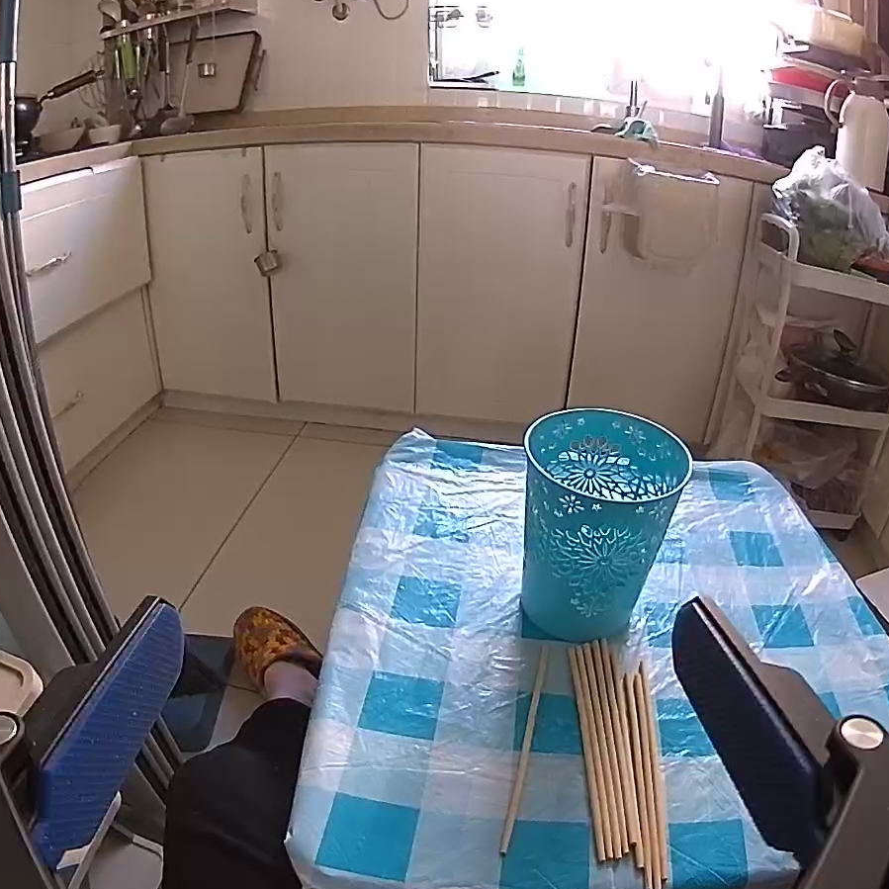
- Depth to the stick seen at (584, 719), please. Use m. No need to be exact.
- 0.40 m.
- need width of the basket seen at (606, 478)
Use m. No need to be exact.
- 0.10 m.
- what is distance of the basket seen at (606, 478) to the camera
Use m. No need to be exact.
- 0.51 m.
